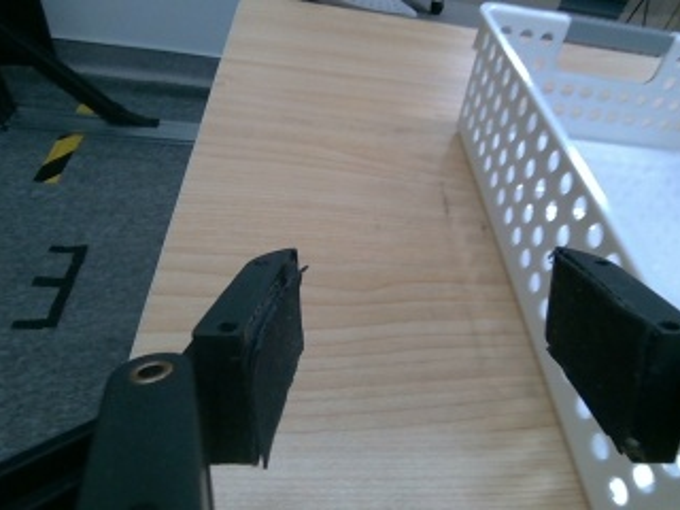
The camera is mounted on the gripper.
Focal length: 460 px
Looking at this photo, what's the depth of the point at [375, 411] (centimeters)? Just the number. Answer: 18.1
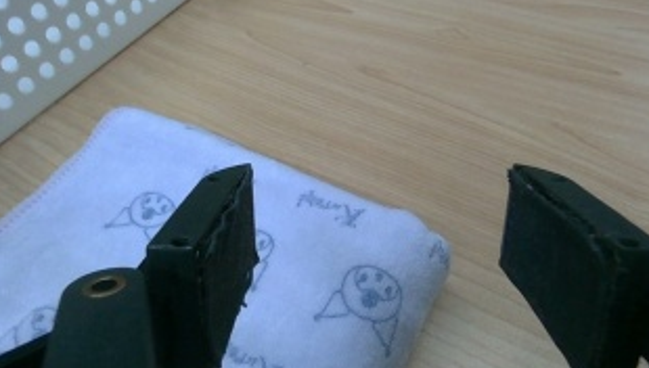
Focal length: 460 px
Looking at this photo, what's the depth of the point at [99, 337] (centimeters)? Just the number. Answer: 5.7
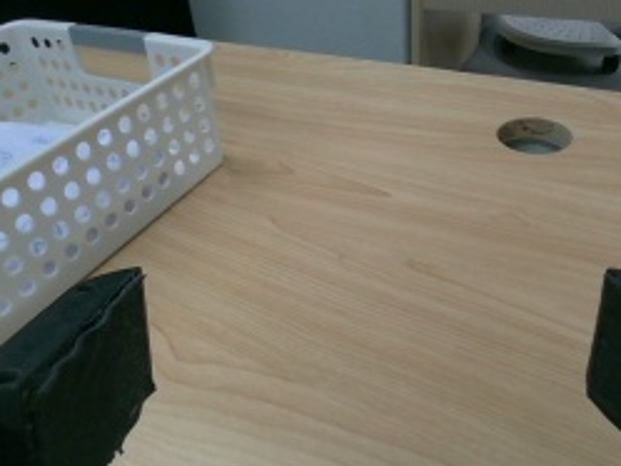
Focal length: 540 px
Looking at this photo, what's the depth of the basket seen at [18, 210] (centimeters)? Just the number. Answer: 25.6
